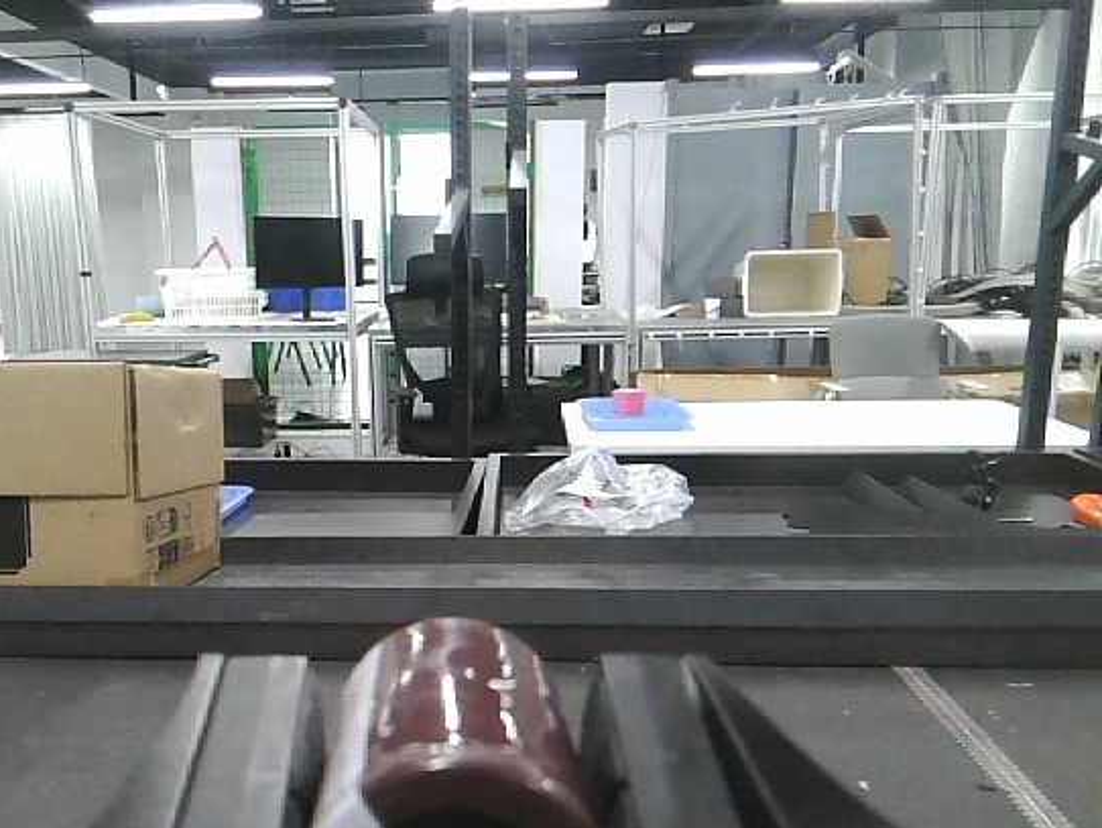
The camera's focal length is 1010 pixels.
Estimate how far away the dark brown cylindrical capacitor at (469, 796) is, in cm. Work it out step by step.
Real size ≈ 2.4 cm
Edge pixels: (320, 796), (588, 796)
Size in pixels = 588 − 320 = 268 px
Distance from the camera = focal length × real size / size in pixels = 1010 × 2.4 / 268 = 9.0 cm
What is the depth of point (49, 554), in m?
0.990
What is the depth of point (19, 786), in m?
0.763
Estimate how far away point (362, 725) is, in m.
0.098
